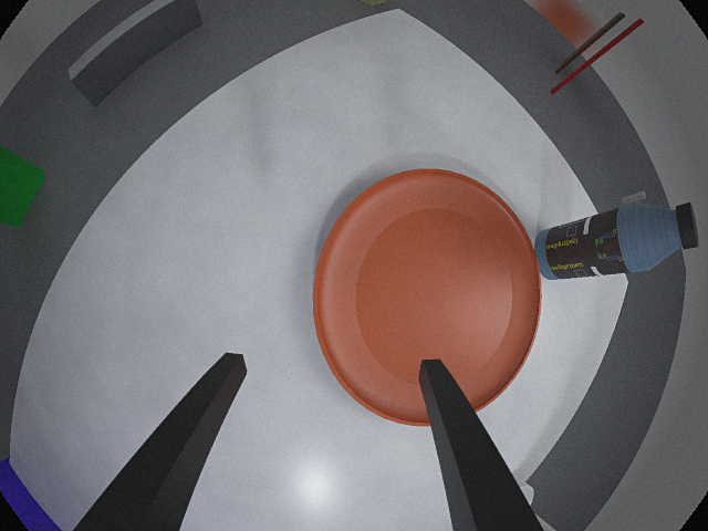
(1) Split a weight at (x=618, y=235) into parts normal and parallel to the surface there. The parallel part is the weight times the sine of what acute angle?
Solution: ~90°
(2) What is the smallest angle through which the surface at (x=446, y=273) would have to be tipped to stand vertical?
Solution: ~90°
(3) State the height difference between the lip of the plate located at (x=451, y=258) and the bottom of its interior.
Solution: ~11 mm
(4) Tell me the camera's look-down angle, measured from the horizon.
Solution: ~79°
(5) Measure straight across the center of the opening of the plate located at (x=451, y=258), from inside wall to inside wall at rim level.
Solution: ~189 mm
